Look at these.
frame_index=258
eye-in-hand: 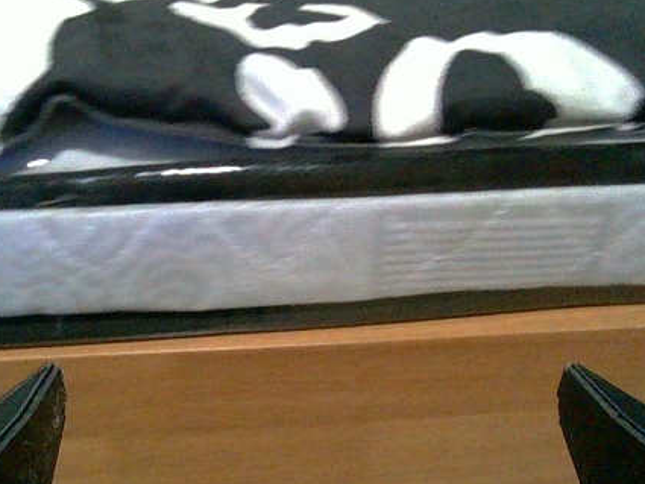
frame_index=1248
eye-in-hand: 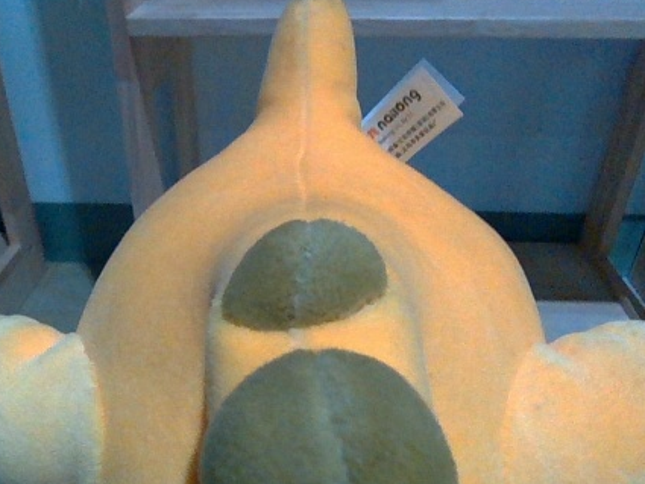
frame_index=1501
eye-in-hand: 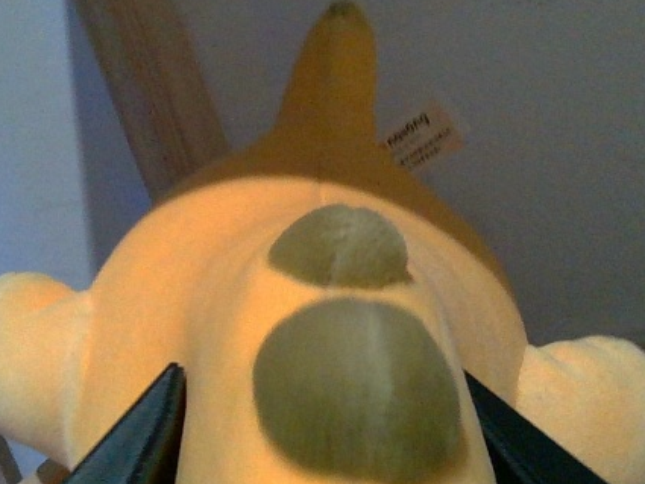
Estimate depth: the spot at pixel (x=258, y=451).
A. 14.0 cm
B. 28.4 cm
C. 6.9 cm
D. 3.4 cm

C.

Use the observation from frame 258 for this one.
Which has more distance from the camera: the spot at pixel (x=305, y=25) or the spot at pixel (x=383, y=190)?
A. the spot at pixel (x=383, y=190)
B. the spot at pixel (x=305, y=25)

B.

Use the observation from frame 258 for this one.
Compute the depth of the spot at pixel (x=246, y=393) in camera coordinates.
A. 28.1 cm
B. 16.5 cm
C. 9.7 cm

A.

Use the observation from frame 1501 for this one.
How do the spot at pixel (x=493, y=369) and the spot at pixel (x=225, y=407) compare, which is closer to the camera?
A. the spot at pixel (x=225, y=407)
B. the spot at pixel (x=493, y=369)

A.

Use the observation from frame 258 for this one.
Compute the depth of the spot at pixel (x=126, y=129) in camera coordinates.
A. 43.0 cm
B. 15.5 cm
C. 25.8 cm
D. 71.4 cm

C.

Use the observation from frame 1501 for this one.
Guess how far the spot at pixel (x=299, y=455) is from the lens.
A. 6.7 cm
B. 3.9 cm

A.

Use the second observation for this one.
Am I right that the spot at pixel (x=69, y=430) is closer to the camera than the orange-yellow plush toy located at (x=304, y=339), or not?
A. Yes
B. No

B.

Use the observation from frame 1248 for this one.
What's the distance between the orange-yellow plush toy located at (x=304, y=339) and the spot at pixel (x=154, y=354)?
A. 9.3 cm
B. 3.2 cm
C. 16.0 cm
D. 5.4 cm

D.

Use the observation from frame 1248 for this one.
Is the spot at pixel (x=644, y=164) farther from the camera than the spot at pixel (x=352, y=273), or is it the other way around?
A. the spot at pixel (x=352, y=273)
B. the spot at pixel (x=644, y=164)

B.

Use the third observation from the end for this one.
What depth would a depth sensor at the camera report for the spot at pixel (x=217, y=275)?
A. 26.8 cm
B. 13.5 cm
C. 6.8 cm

A.

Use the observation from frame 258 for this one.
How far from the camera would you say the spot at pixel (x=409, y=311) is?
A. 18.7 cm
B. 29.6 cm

B.

